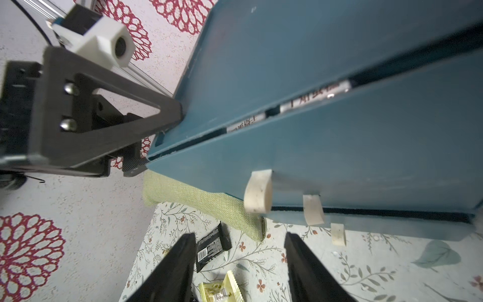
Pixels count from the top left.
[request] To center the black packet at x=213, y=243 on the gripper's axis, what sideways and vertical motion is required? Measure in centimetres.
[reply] left: 5.2 cm, down: 21.8 cm
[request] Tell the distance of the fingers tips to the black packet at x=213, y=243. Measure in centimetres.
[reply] about 27.3 cm
